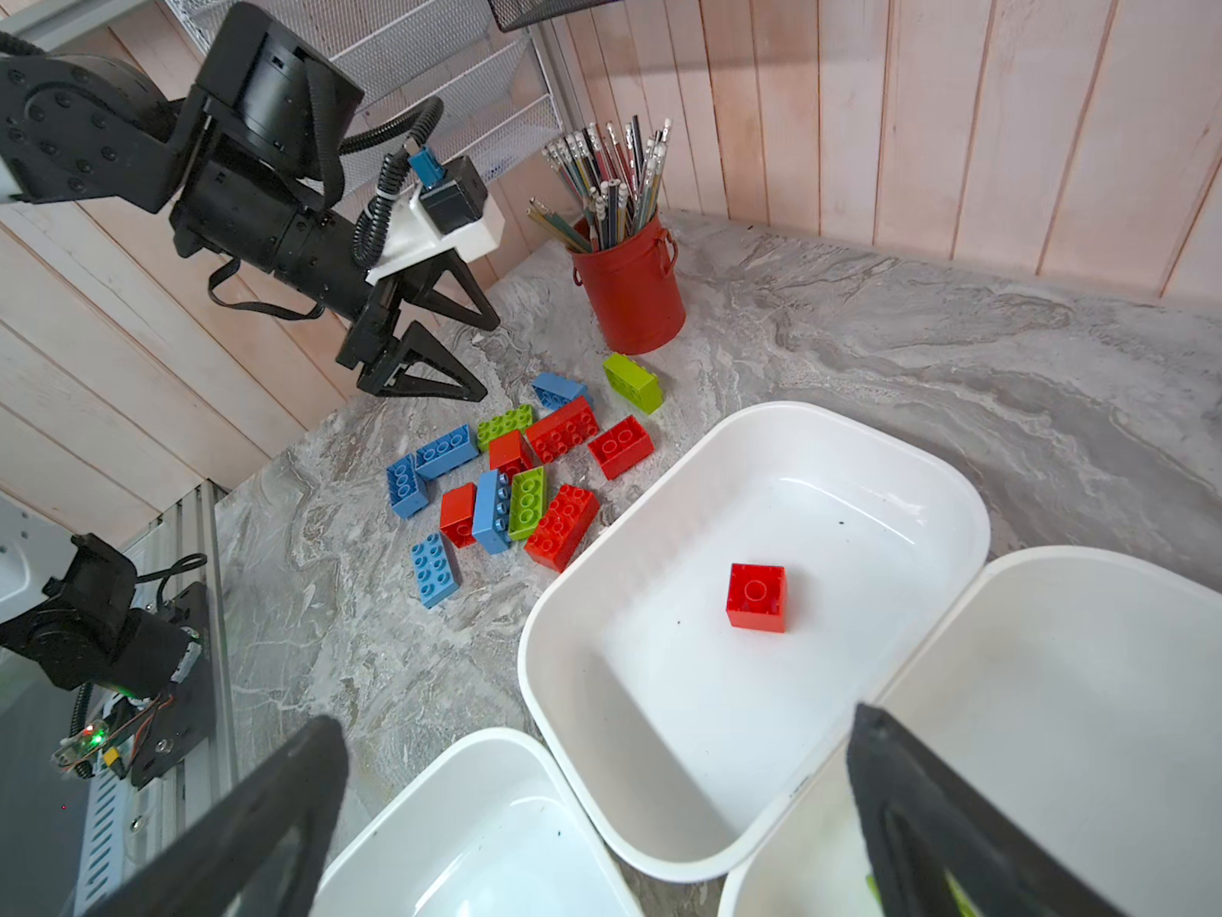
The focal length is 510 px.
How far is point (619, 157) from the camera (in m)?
0.462
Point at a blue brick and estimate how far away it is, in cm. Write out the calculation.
Position in the image: (449, 450)
Edges: (415, 469), (474, 438)
Apparent size = sqrt((474 - 415)^2 + (469 - 438)^2) = 67 px
True size: about 7.0 cm
Distance from the camera = focal length * true size / apparent size = 510 * 7.0 / 67 = 53.3 cm
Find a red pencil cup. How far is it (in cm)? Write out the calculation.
Position in the image: (627, 275)
Edges: (618, 245), (661, 345)
Apparent size = sqrt((661 - 618)^2 + (345 - 245)^2) = 109 px
True size: about 11.0 cm
Distance from the camera = focal length * true size / apparent size = 510 * 11.0 / 109 = 51.5 cm
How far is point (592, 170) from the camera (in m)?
0.476
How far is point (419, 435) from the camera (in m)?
0.603
